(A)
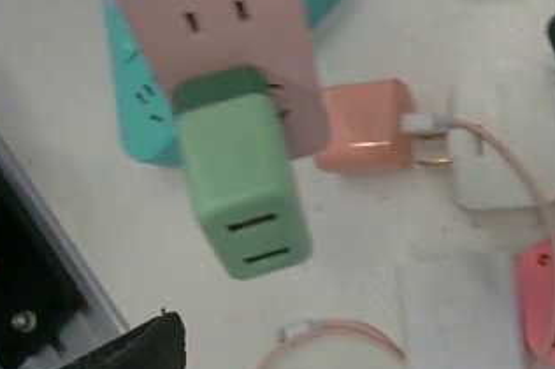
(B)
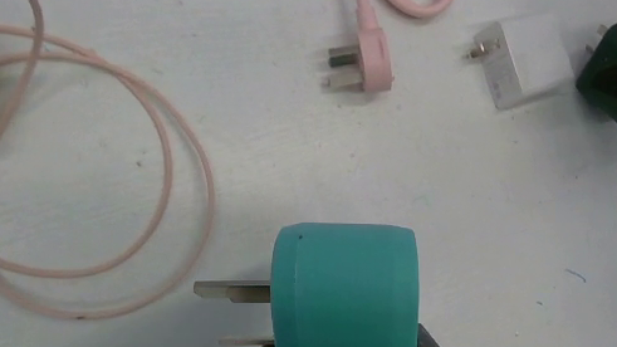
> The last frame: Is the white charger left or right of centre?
right
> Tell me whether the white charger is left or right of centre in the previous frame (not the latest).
right
